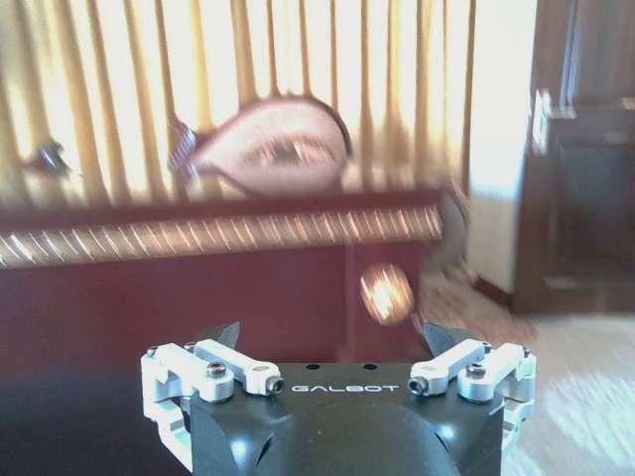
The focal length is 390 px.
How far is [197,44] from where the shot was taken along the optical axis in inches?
85.90

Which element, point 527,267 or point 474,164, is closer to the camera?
point 527,267

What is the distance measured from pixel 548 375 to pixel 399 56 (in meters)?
1.946

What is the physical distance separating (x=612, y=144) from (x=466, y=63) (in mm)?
1121

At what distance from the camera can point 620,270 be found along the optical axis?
1.736 metres

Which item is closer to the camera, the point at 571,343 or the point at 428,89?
the point at 571,343

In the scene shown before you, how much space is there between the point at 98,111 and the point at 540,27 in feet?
7.359

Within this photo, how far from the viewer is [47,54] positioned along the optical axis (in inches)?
82.89

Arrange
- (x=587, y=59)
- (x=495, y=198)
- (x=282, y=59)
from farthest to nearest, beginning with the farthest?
1. (x=282, y=59)
2. (x=495, y=198)
3. (x=587, y=59)

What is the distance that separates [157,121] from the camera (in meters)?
2.258

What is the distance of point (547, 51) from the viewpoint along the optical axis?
154.4cm

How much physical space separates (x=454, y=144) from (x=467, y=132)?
0.346ft

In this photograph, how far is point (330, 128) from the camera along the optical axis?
1.838 metres

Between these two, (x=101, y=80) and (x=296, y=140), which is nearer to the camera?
(x=296, y=140)

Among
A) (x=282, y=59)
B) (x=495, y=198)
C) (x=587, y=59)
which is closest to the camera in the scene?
(x=587, y=59)

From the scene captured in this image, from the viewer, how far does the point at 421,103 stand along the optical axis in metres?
2.471

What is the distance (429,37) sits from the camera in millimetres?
2388

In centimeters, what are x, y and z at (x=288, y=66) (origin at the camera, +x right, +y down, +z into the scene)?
(-15.1, -104.5, 232.2)

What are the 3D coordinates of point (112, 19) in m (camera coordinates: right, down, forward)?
(-1.098, -1.214, 2.103)

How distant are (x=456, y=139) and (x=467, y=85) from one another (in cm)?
33.2

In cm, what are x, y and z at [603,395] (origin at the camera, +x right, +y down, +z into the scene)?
(95.2, 50.7, 126.4)

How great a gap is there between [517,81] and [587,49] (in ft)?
0.850

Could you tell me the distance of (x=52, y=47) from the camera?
82.69 inches
